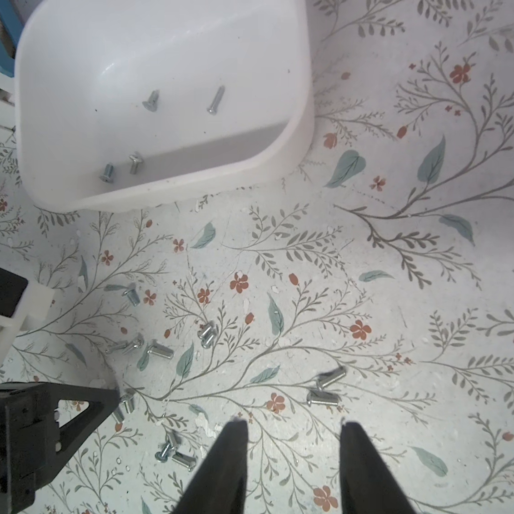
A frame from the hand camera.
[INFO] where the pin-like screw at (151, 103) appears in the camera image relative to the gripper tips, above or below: above
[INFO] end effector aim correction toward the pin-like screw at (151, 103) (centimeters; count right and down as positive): [-13, -9]
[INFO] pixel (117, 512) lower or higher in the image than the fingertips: lower
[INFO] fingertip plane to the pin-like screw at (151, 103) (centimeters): 25
